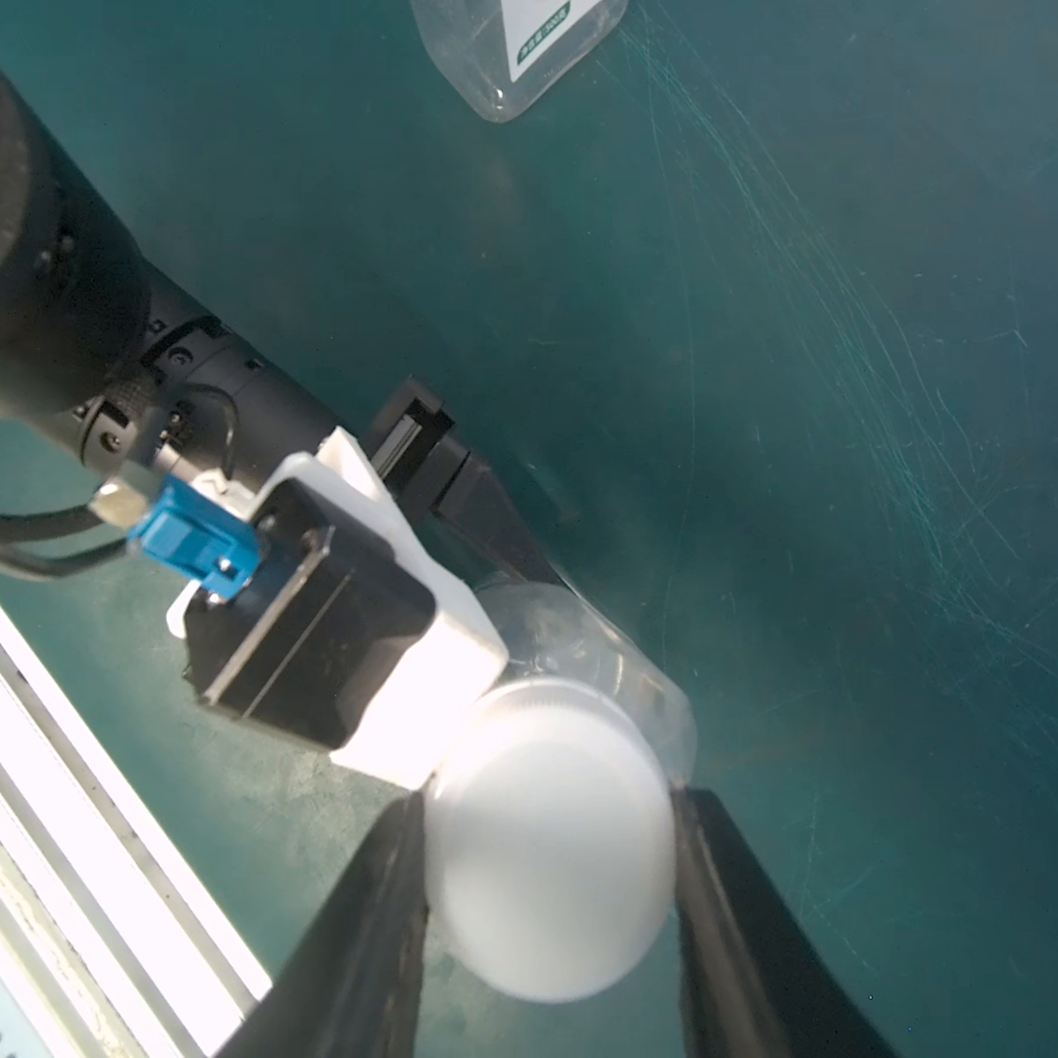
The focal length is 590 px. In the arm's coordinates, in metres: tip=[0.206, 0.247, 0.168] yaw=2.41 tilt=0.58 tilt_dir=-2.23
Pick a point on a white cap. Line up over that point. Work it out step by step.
White cap: pixel (547, 841)
Spot straight below the gripper: (531, 835)
Offset right in the image ≈ 0.002 m
Offset up in the image ≈ 0.002 m
Image right, in the arm's axes = (cos(yaw), sin(yaw)) = (cos(2.41), sin(2.41)) = (-0.744, 0.668)
Image up, in the arm's axes = (-sin(yaw), cos(yaw)) = (-0.668, -0.744)
Move = offset right × image right + offset up × image up = 0.002 × (-0.744, 0.668) + 0.002 × (-0.668, -0.744) = (-0.003, 0.000) m
Goal = tip + move = (0.206, 0.247) + (-0.003, 0.000) = (0.203, 0.247) m
Length of the move = √((-0.003)² + 0.000²) = 0.003 m
Lined up to begin with (within 0.02 m)? 0.003 < 0.02, so yes
